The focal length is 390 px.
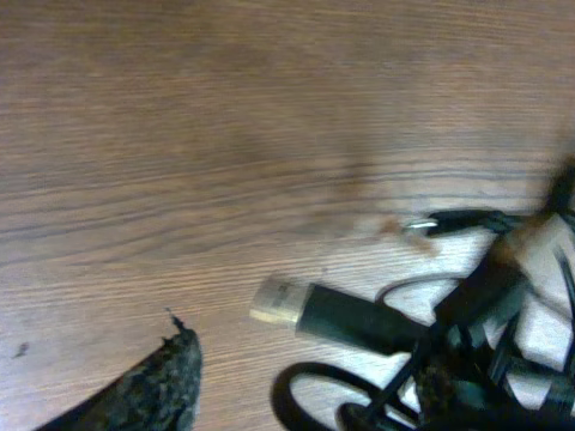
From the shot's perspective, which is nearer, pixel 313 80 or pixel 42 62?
pixel 42 62

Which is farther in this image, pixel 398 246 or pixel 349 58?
pixel 398 246

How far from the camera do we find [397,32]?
185 millimetres

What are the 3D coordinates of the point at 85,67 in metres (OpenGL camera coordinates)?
(-0.080, 0.059, -0.160)

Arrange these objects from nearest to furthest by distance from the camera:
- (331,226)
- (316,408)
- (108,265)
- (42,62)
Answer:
(42,62) → (108,265) → (331,226) → (316,408)

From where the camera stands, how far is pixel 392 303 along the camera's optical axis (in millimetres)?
223

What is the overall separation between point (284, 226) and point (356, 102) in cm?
7.1

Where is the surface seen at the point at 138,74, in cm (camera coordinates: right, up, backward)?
(-6.1, 5.8, -16.5)

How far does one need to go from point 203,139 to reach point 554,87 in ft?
0.655

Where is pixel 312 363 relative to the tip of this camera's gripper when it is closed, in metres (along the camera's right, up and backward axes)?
(0.008, -0.050, -0.126)

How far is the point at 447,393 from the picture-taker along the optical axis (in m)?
0.075

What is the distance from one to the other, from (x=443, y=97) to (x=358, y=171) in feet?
0.198

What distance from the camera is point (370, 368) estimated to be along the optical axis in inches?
9.11

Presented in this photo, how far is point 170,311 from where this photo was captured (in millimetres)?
194

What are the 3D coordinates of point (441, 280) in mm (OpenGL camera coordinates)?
(93, -39, -228)

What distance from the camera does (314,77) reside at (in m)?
0.182

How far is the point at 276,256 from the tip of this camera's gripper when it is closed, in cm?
10.6

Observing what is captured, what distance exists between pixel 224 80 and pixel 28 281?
0.400 ft

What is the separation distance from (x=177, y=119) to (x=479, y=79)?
0.513ft

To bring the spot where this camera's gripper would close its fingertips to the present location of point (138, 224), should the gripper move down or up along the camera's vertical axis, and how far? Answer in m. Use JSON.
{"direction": "up", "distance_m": 0.030}

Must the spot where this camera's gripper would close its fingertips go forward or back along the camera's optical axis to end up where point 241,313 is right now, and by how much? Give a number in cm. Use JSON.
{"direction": "forward", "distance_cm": 10.8}

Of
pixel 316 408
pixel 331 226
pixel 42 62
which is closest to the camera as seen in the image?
pixel 42 62

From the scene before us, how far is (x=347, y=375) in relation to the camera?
229 mm

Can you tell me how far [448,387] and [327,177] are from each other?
0.133 meters

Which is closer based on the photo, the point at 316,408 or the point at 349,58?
the point at 349,58

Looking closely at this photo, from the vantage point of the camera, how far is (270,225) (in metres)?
0.194

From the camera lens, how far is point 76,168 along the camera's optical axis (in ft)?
0.554
